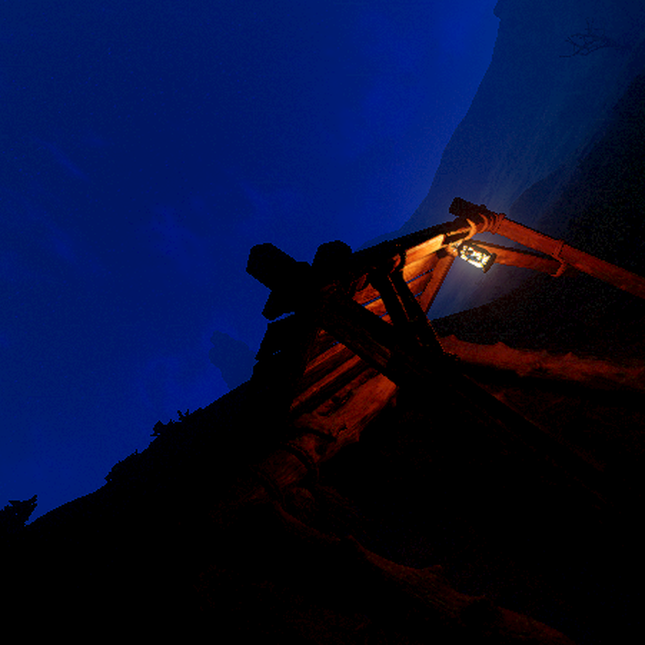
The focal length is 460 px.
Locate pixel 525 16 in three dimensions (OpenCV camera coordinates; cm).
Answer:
(3275, -4960, 7313)

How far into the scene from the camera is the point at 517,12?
75.3 metres

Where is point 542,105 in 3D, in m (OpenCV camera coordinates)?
(35.05, -34.87, 73.72)

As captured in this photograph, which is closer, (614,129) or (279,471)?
(279,471)

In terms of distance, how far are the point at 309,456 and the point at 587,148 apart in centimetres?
4610

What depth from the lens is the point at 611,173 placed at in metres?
22.1

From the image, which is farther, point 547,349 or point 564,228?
point 564,228

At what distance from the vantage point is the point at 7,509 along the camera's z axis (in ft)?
27.5

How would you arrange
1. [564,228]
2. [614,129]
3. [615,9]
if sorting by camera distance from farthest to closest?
[615,9], [614,129], [564,228]

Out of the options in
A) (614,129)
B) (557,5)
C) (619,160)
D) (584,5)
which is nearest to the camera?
(619,160)

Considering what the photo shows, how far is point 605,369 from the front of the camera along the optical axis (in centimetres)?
667

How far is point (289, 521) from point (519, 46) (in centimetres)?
9657

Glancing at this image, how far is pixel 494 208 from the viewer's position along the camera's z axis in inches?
3156

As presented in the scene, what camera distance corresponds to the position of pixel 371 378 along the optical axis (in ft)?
23.0

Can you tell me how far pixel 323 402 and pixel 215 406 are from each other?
192 inches

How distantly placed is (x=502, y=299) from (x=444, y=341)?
5244 millimetres

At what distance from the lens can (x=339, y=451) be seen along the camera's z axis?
5268 mm

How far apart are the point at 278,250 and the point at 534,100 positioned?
297 ft

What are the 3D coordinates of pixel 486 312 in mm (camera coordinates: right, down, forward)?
(3855, -259, 11235)

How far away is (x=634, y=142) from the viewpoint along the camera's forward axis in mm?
20629

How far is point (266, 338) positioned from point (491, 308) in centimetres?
899

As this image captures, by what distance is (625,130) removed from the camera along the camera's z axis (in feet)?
81.0

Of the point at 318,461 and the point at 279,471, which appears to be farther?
the point at 318,461
